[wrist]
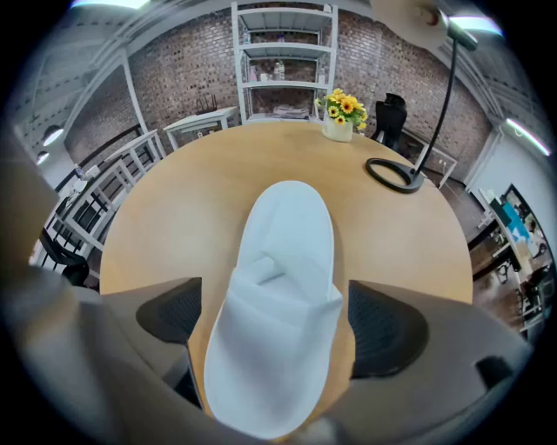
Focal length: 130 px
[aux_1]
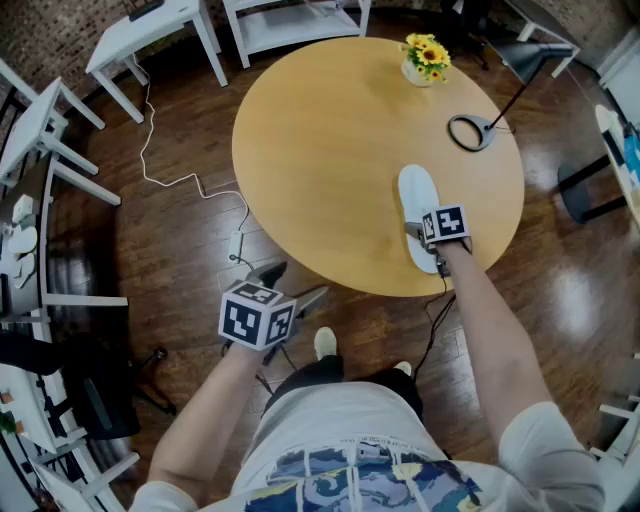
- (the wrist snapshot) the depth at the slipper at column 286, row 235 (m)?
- Around 0.123 m.
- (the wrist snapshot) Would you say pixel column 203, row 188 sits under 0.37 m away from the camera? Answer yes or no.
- Yes.
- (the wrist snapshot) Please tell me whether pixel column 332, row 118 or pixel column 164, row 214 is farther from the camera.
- My answer is pixel column 332, row 118.
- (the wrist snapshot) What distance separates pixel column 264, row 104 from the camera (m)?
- It's 1.680 m away.
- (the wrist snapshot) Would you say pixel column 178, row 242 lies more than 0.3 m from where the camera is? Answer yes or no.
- No.
